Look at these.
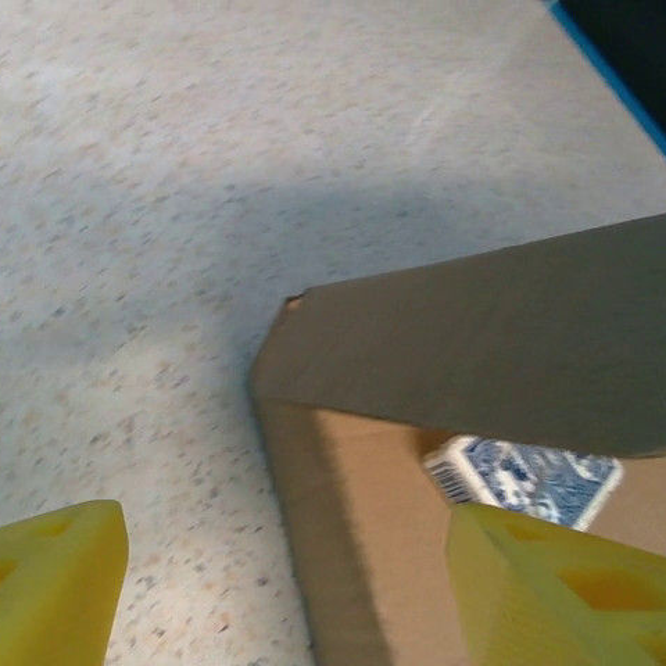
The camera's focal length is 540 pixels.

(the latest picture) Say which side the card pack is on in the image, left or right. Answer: right
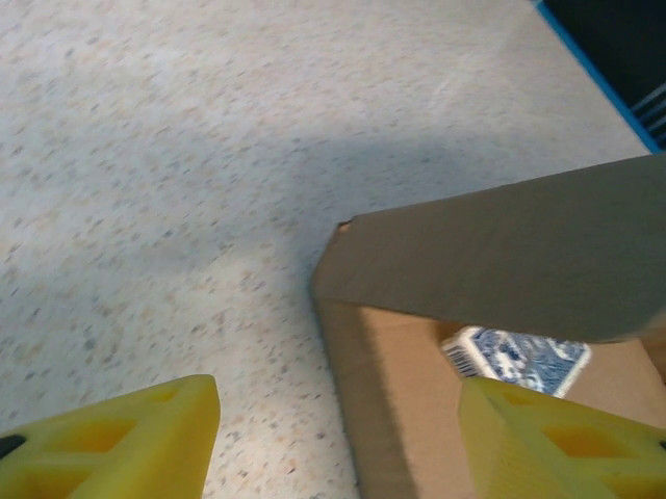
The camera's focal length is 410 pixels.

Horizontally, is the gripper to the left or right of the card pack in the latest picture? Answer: left
